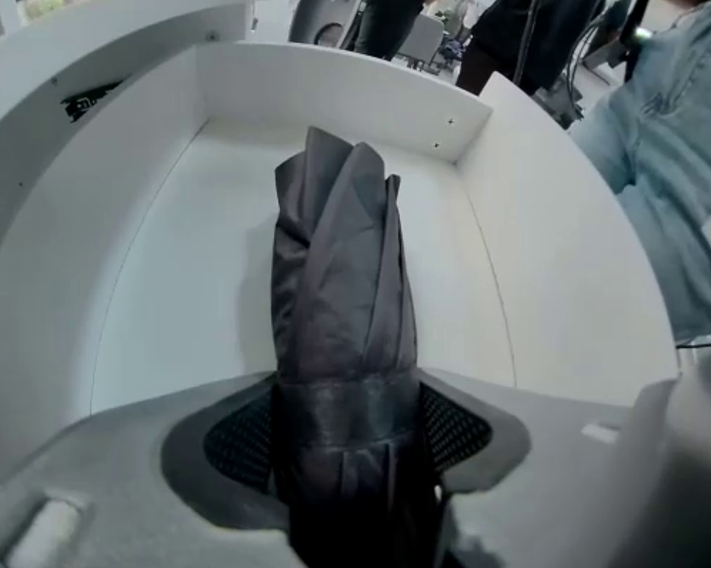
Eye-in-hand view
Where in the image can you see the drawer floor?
(152, 323)
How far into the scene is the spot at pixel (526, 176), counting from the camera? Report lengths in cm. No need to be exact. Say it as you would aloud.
thirteen centimetres
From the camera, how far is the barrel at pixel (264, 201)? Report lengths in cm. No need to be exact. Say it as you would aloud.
not in this picture
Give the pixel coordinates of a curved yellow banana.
not in view
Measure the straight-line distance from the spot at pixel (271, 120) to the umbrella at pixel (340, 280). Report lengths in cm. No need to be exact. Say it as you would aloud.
nineteen centimetres
